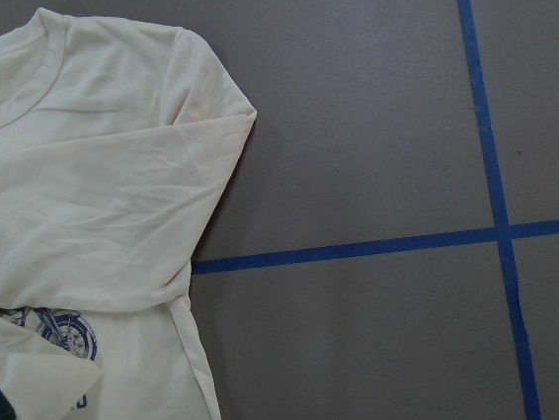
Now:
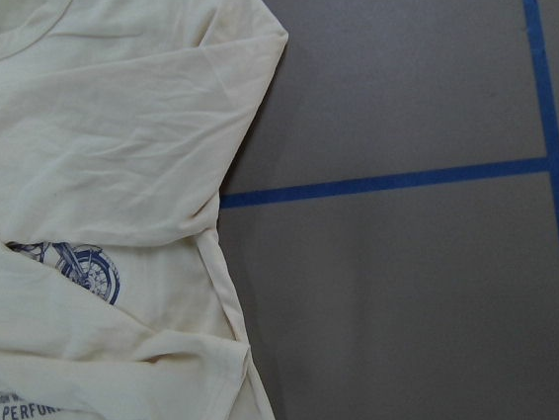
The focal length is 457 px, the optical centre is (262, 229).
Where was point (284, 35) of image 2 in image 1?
[252, 113]
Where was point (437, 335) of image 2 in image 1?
[397, 397]
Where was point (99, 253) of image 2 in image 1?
[77, 317]
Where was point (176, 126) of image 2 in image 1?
[151, 198]
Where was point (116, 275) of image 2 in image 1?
[93, 338]
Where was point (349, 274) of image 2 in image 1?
[313, 338]
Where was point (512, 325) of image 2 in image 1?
[467, 387]
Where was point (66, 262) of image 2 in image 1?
[46, 326]
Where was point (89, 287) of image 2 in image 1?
[68, 349]
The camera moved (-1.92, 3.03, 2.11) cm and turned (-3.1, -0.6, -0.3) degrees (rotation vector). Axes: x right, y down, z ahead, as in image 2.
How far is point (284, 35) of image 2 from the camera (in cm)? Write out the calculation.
Same point in image 1: (252, 113)
Lens distortion: small
Without the rotation = (252, 113) rotated by (3.1, 0.6, 0.3) degrees = (257, 86)
Disparity in y = 86 − 35 = 51 px
Pixels from centre = 86 − 229 = -143 px
Depth = (focal length × move down − pixels from centre × move ahead) ÷ disparity = (457 × 3.03 − (-143) × 2.11) ÷ 51 = (1384.71 − (-301.73)) ÷ 51 = 1686.44 ÷ 51 = 33.1 cm
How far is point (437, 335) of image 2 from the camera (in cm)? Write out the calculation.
Same point in image 1: (397, 397)
Lens distortion: small
Without the rotation = (397, 397) rotated by (3.1, 0.6, 0.3) degrees = (399, 371)
Disparity in x = 399 − 437 = -38 px
Pixels from centre = 399 − 262 = 137 px
Depth = (focal length × move right − pixels from centre × move ahead) ÷ disparity = (457 × (-1.92) − 137 × 2.11) ÷ (-38) = (-877.44 − 289.07) ÷ (-38) = -1166.51 ÷ (-38) = 30.7 cm
